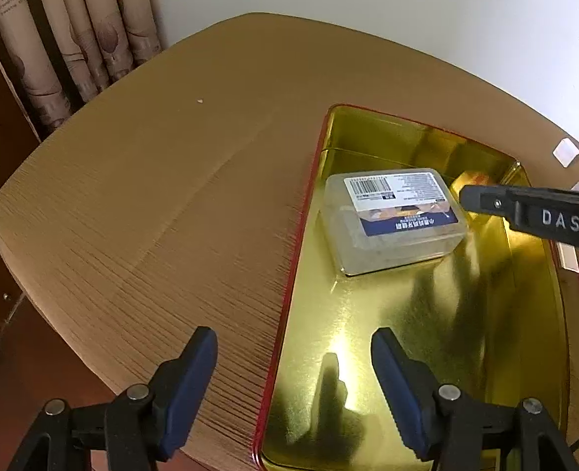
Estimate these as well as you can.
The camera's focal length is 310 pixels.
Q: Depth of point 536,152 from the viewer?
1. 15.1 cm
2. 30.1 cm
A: 2
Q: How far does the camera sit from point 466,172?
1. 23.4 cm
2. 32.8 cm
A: 1
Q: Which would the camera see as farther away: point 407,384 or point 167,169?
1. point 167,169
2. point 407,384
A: 1
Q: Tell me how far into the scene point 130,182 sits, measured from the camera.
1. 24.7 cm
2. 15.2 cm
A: 1
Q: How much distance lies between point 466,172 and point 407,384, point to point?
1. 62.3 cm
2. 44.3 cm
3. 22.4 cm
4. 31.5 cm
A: 3
